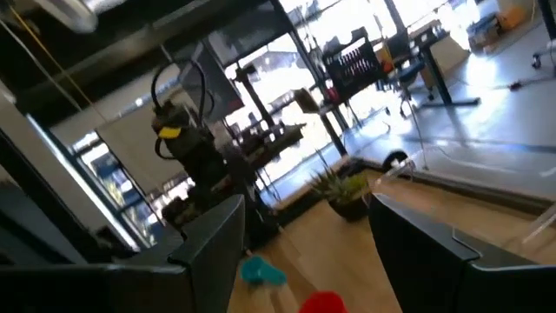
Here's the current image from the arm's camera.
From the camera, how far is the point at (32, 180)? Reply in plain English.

The z-distance from the camera to the point at (32, 180) is 61.3 cm.

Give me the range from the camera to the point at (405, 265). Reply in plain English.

In camera coordinates, the point at (405, 265) has a depth of 8.0 cm.

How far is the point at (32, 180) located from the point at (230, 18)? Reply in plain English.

The real-world distance between the point at (32, 180) and the point at (230, 18) is approximately 344.5 cm.

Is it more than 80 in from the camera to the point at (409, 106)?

yes

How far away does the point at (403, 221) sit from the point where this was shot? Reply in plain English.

The distance from the camera to the point at (403, 221) is 8.1 cm.

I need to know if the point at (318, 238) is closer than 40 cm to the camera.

no

